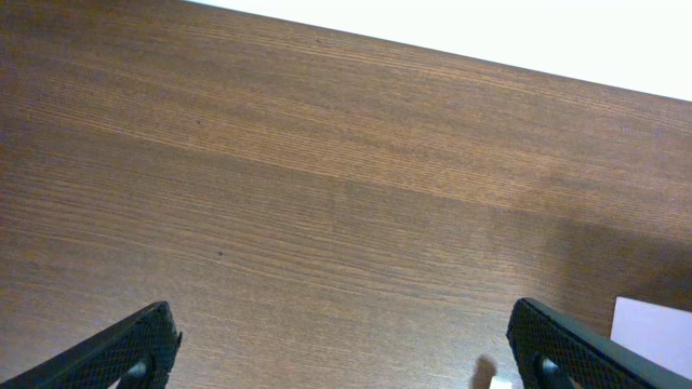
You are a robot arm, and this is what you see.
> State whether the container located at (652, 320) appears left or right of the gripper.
Right, as far as I can tell.
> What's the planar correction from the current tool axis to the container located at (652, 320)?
Shift 26.4 cm right and 15.7 cm down.
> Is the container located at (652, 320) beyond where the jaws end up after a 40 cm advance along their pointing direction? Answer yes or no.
No
